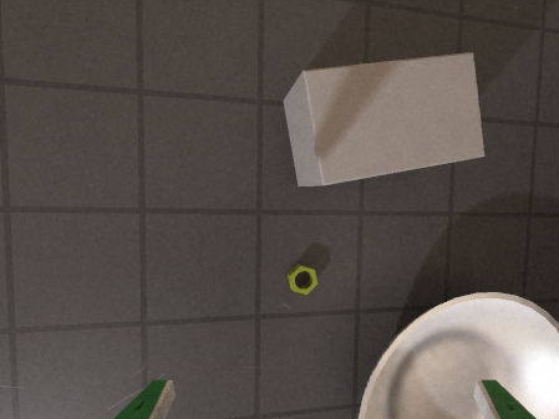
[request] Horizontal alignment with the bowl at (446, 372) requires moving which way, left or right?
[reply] right
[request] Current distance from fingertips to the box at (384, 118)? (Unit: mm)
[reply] 96
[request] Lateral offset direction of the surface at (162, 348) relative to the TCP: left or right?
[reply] left
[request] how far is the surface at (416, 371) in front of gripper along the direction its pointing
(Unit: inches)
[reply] 3.4
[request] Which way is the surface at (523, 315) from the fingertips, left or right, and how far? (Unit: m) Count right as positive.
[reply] +0.104
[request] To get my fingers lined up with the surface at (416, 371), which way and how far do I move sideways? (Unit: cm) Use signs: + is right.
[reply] +5.1
